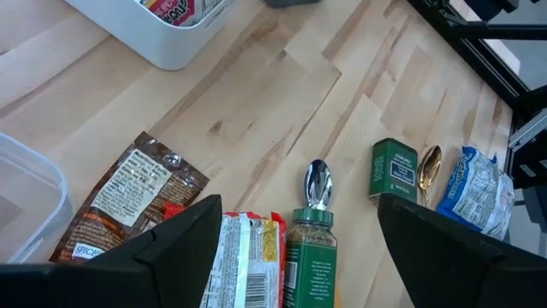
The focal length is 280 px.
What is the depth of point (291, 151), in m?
0.336
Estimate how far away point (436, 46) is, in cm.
54.2
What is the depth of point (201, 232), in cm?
8.4
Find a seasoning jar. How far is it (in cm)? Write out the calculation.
Position in the image: (310, 264)
Edge pixels: (286, 257), (335, 259)
Size in the image = sqrt((335 - 286)^2 + (259 - 257)^2) = 49 px
Real size: about 4.8 cm
Depth = focal length * real size / size in the image = 280 * 4.8 / 49 = 27.4 cm
